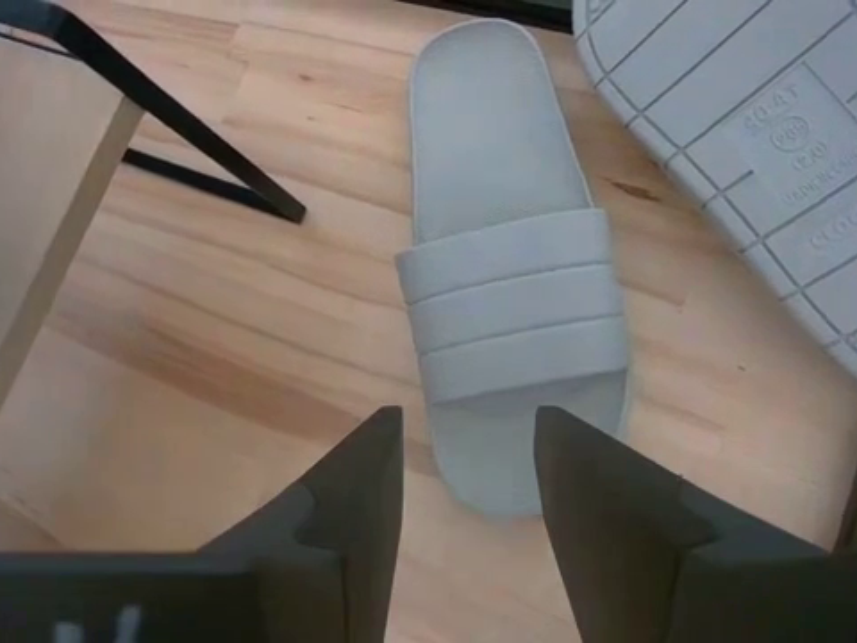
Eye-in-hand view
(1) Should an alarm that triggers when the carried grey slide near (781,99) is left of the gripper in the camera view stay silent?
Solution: yes
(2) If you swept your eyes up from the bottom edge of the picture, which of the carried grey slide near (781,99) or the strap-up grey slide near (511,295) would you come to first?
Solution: the strap-up grey slide
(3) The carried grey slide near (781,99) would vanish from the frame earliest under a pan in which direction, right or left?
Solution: left
